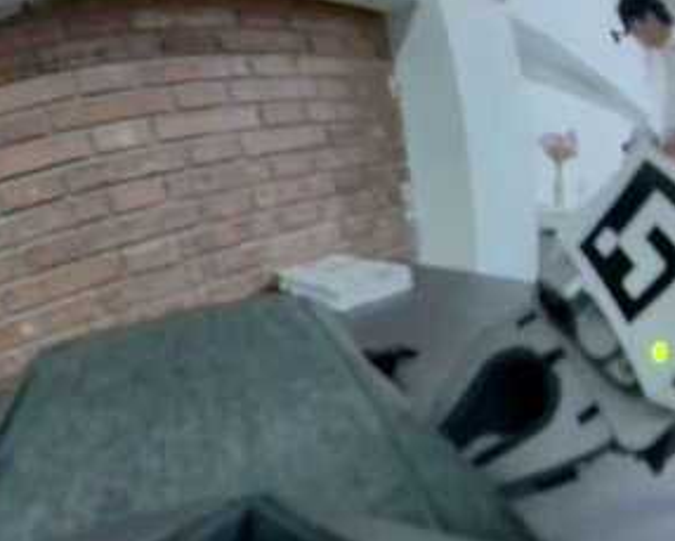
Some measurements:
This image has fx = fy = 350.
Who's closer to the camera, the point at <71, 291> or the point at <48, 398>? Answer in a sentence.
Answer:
The point at <48, 398> is closer to the camera.
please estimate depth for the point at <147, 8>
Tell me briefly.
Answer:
56.1 cm or so.
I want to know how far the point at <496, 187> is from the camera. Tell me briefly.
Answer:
Maybe 101.4 cm.
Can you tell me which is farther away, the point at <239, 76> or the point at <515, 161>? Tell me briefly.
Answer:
Farther: the point at <515, 161>
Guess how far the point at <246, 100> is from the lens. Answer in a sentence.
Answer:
The point at <246, 100> sits about 72.0 cm away.
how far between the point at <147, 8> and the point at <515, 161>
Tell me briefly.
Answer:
Straight line: 103.6 cm.
